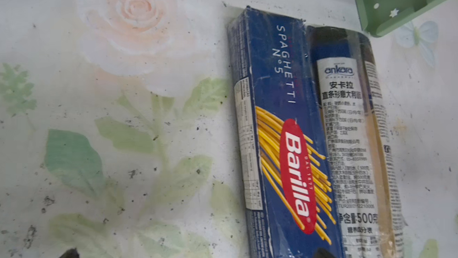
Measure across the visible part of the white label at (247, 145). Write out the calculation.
Actual size ~ 9.8 cm
Edges: (241, 79), (254, 209)
Size in pixels = sqrt((254 - 241)**2 + (209 - 79)**2) = 131 px
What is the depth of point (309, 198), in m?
0.184
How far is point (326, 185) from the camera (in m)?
0.193
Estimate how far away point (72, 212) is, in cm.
15.3
